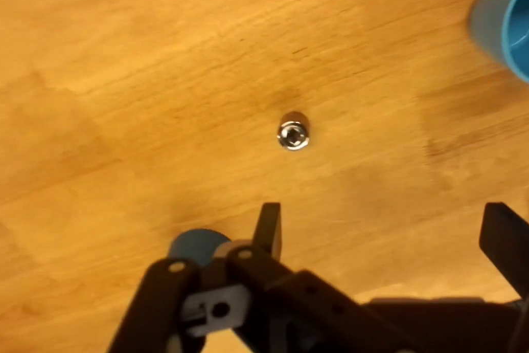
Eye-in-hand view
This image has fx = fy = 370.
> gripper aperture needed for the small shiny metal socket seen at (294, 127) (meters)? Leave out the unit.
0.026
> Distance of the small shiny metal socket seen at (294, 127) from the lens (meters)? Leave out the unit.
0.311
